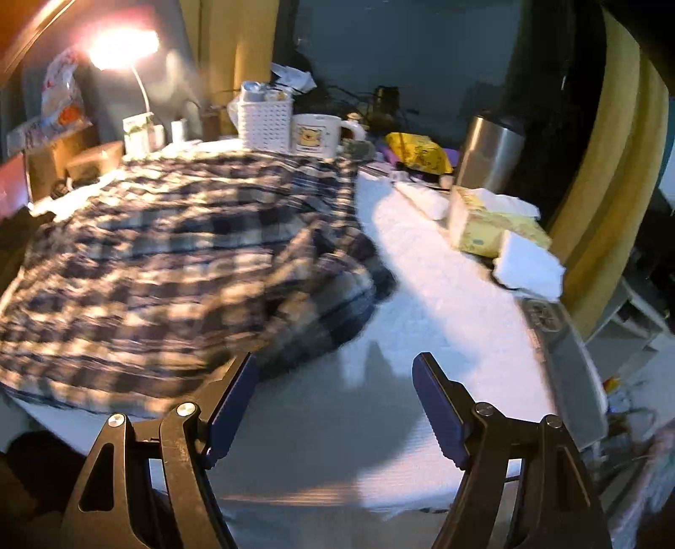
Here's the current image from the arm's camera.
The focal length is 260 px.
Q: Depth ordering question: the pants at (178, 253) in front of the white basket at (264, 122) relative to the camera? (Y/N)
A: Y
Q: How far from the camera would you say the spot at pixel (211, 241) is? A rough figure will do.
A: 21 cm
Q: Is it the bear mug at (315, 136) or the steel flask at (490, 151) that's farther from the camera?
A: the bear mug
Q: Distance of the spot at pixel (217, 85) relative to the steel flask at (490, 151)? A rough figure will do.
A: 52 cm
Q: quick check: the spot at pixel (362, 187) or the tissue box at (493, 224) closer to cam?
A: the tissue box at (493, 224)
